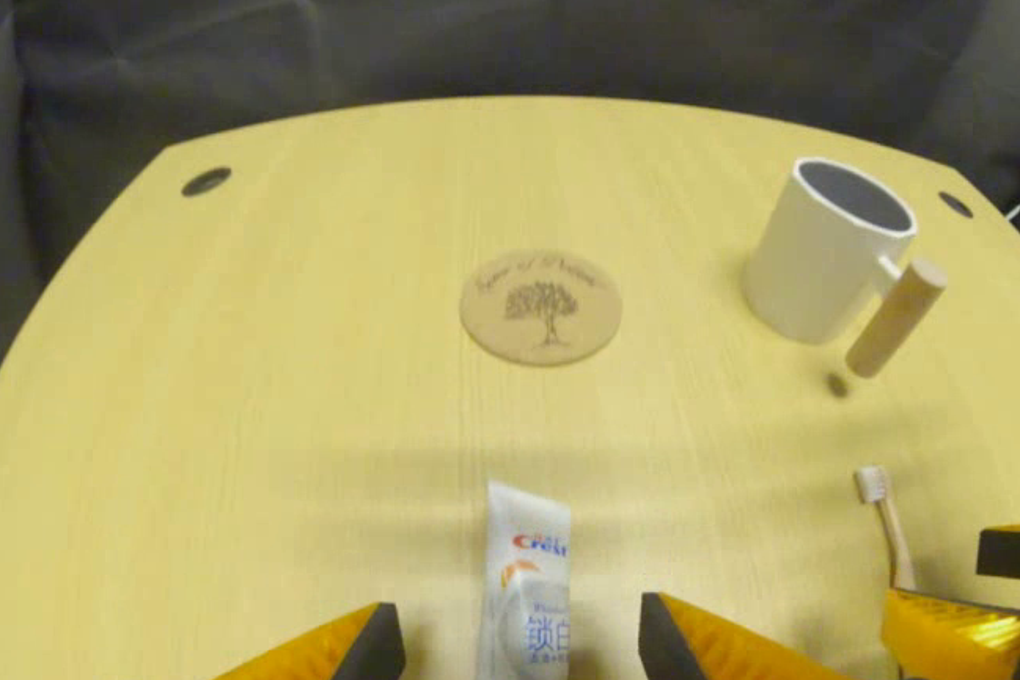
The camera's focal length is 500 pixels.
Which thirds line would the white cup have to cross the centre of the frame to reach: left or right? Answer: left
If x were measured rightward from the left edge, which of the white cup and the image centre would have the higher x, the centre or the object? Answer: the object
